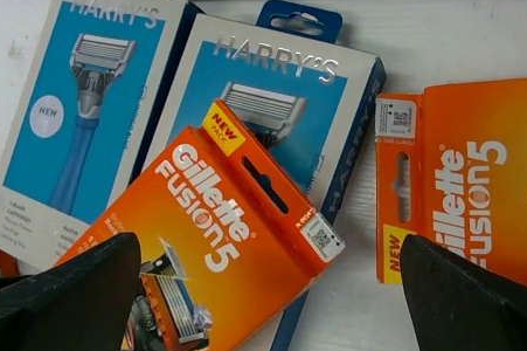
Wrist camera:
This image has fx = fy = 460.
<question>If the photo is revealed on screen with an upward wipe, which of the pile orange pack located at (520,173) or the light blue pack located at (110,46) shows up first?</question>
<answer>the pile orange pack</answer>
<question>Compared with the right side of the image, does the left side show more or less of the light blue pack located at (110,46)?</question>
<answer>more</answer>
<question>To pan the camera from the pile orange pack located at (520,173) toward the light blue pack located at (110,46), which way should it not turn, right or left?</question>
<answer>right</answer>
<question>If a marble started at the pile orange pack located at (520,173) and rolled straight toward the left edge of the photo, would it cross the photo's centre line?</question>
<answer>yes</answer>
